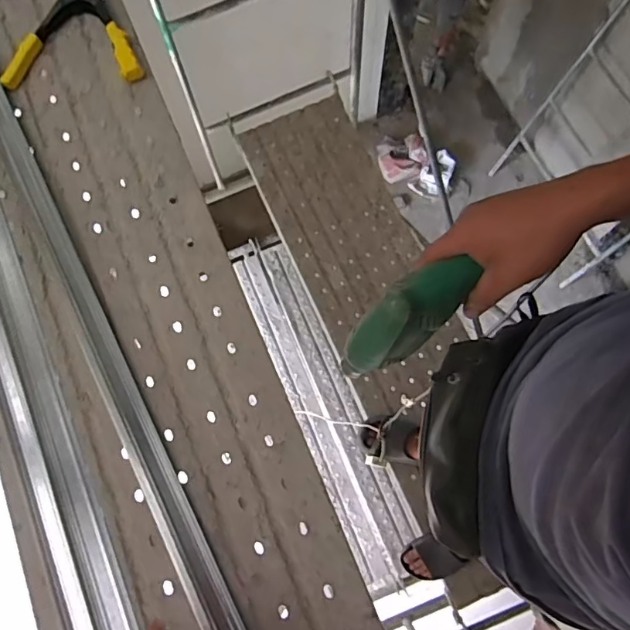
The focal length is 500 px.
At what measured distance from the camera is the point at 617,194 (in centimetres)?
37.9

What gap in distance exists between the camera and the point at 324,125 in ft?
5.802

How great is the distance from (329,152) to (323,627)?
149.3cm

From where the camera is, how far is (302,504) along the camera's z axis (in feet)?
2.028

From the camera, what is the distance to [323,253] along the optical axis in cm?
163.7

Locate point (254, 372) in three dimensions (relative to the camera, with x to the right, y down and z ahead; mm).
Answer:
(-83, 80, 687)

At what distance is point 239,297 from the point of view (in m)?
0.737

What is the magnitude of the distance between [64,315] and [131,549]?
0.342 metres

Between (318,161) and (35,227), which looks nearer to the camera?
(35,227)

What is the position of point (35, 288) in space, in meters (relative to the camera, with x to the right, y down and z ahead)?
(-0.417, -0.037, 0.752)

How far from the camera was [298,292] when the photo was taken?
8.134 feet

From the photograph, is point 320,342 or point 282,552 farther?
point 320,342

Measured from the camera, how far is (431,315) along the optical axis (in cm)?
43.9

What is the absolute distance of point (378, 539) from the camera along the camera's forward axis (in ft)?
6.883

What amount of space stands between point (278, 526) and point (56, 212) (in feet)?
1.875

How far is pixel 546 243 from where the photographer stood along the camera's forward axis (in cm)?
40.1

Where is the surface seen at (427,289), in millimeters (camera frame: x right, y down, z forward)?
(96, -21, 437)

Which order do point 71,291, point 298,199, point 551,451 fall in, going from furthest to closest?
point 298,199, point 71,291, point 551,451

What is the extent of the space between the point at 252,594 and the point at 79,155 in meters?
0.699

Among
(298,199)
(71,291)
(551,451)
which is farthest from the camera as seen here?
(298,199)

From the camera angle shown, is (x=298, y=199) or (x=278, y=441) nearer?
(x=278, y=441)

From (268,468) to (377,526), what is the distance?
65.76 inches

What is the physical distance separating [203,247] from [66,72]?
41.4 cm
